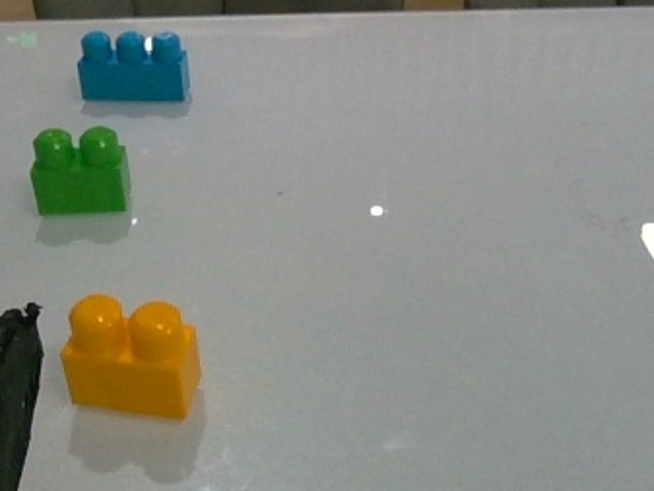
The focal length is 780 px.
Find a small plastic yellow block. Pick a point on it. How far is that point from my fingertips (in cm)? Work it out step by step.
Where the fingertips would meet: pixel (330, 297), depth ≈ 10.2 cm
Small plastic yellow block: pixel (138, 363), depth ≈ 38.3 cm
Forward = object depth − fingertip depth = 38.3 − 10.2 = 28.1 cm
Right of the fingertips ≈ -7.0 cm
Down from the fingertips ≈ 9.2 cm
Distance = √(forward² + right² + down²) = √(28.1² + (-7.0)² + 9.2²) = 30.4 cm
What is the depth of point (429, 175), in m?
0.593
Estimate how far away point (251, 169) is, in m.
0.609
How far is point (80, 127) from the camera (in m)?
0.678
